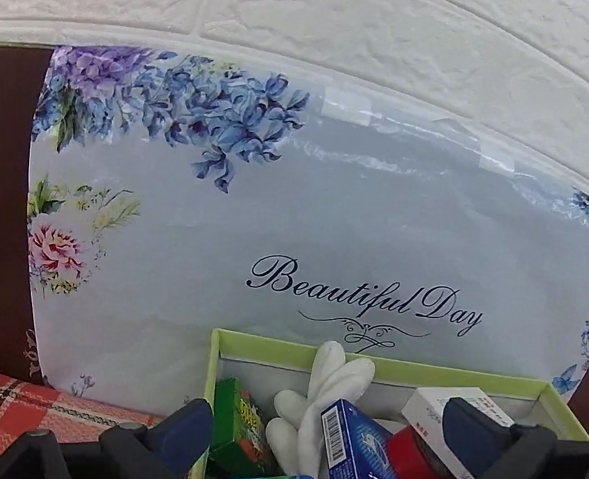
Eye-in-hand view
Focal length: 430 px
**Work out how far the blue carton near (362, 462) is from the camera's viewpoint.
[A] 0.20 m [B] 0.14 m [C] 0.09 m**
[A]

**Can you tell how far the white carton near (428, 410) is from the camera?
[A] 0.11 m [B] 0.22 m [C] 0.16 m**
[B]

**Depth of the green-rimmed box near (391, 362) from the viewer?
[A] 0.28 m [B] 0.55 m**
[A]

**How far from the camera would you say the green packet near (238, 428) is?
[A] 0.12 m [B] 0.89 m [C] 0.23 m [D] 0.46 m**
[C]

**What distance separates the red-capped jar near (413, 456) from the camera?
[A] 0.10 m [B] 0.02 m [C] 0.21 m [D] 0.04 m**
[C]

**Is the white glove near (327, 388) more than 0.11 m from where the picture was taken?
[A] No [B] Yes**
[B]

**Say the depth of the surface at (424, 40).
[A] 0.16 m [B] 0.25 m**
[B]

